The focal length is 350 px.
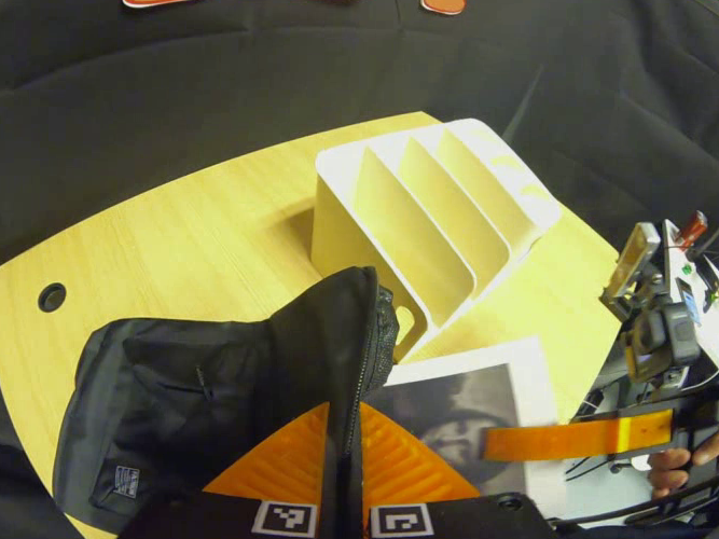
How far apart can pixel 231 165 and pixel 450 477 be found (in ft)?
2.225

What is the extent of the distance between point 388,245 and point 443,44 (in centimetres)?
54.2

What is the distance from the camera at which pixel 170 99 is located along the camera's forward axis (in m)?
0.404

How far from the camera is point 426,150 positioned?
44.5 centimetres

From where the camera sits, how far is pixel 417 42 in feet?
1.816

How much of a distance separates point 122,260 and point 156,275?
0.080 meters

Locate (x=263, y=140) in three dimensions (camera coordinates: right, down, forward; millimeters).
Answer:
(-188, -295, 628)

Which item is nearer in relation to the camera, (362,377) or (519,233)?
(362,377)

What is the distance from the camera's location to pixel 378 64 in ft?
1.925

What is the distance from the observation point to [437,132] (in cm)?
47.8

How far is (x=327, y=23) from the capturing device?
42.6 centimetres

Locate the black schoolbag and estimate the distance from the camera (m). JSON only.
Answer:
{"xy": [169, 400], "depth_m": 0.292}

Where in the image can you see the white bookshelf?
(423, 206)

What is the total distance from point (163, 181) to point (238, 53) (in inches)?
12.04

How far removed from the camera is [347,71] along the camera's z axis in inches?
22.32

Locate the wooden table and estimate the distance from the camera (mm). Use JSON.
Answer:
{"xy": [192, 227], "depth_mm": 515}

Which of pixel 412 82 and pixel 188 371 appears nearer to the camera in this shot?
pixel 188 371

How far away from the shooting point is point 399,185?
0.403m

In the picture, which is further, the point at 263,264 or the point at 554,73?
the point at 554,73

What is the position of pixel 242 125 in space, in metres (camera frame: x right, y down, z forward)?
(-0.210, -0.300, 0.552)
